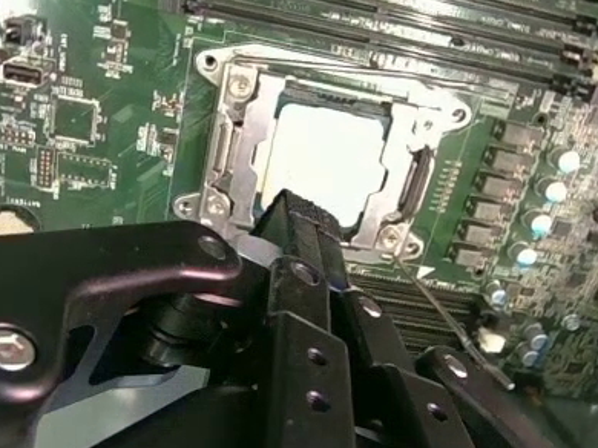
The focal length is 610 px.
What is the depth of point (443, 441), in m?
0.089
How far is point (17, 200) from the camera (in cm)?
24.1
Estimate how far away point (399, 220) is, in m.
0.245
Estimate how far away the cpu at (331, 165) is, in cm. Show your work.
True span ≈ 4.9 cm
Endpoints: (258, 148), (382, 177)
Span in pixels = √((382 - 258)² + (177 - 148)²) = 127 px
Depth = focal length × true span / span in pixels = 610 × 4.9 / 127 = 23.5 cm
